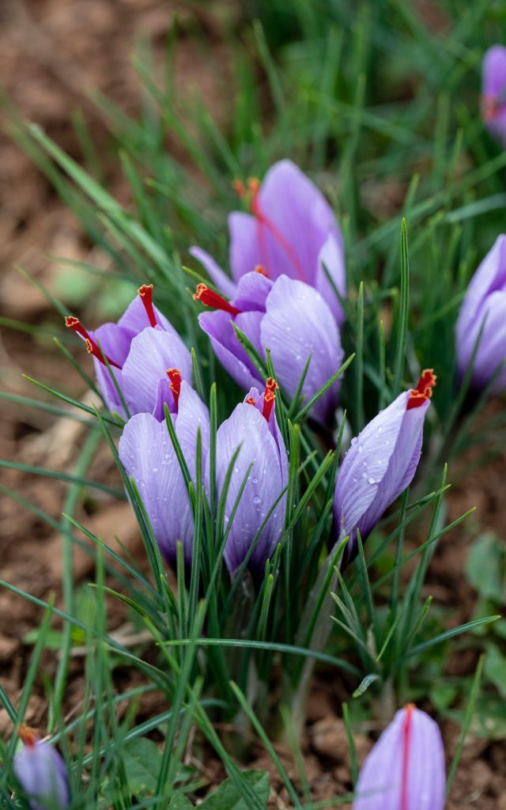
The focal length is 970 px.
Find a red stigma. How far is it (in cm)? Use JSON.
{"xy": [273, 232], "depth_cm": 25.1}
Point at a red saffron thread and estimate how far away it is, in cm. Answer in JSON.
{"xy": [88, 341], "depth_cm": 20.3}
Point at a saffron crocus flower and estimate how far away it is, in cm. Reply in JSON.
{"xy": [261, 478], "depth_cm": 19.1}
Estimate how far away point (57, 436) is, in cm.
33.6
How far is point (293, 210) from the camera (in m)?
0.25
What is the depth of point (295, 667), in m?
0.23
